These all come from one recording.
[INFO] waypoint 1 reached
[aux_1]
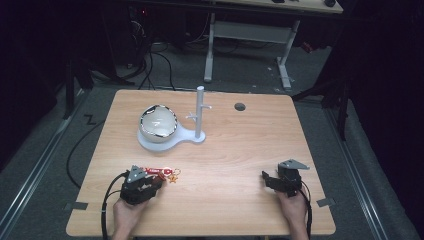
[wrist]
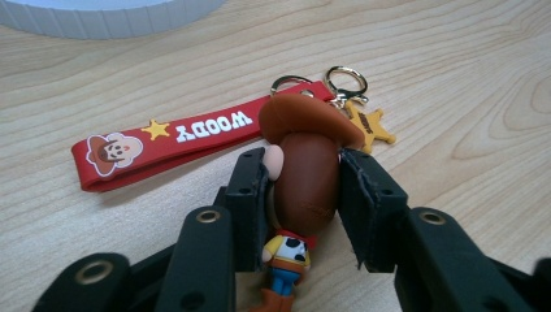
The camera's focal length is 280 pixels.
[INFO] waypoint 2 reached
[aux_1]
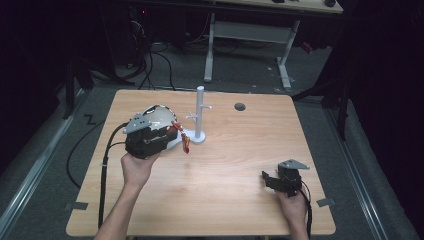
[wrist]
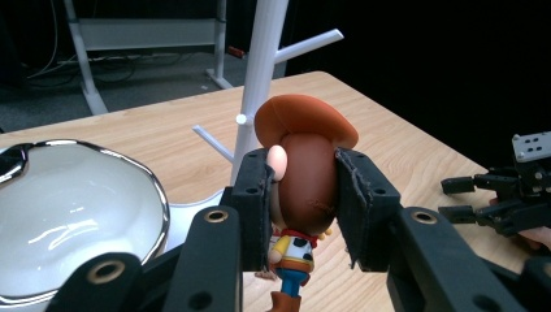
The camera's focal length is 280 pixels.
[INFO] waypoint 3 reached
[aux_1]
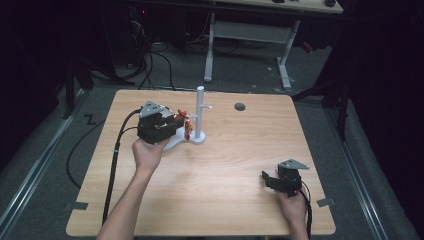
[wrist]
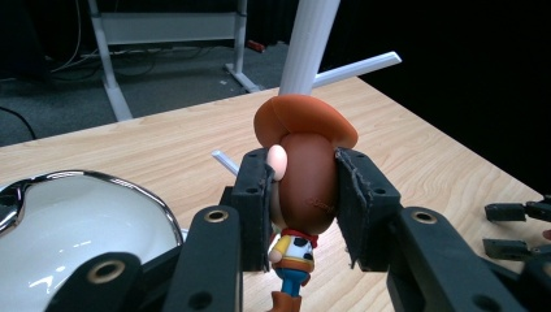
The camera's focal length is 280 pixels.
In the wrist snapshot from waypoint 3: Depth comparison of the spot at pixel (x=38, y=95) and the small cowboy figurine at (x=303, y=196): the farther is the spot at pixel (x=38, y=95).
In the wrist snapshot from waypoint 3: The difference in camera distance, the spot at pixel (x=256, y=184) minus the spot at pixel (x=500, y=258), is -24.0 centimeters.
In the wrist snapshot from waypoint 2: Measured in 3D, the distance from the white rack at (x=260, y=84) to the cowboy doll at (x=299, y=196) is 13.4 centimeters.
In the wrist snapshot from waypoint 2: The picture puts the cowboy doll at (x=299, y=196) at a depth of 9.4 centimeters.
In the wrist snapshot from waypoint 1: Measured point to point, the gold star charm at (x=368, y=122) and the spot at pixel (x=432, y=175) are 3.8 centimeters apart.
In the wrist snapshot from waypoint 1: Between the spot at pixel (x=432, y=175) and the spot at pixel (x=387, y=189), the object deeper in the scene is the spot at pixel (x=432, y=175).
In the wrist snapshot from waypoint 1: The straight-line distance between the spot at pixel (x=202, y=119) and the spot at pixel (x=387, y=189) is 7.9 centimeters.
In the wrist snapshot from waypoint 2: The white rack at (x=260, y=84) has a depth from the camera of 20.9 centimeters.
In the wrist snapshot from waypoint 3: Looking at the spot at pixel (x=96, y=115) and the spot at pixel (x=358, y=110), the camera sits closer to the spot at pixel (x=358, y=110).
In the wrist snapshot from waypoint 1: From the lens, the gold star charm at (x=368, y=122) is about 13.5 centimeters away.
